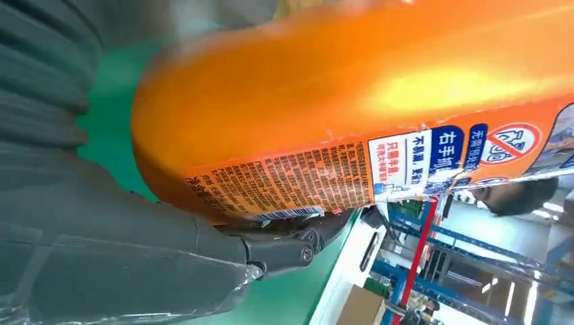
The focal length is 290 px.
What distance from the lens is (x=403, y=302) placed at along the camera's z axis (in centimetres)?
227.9

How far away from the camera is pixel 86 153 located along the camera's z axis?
23.7cm

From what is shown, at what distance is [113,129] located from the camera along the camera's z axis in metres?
0.248

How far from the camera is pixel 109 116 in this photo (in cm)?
24.3
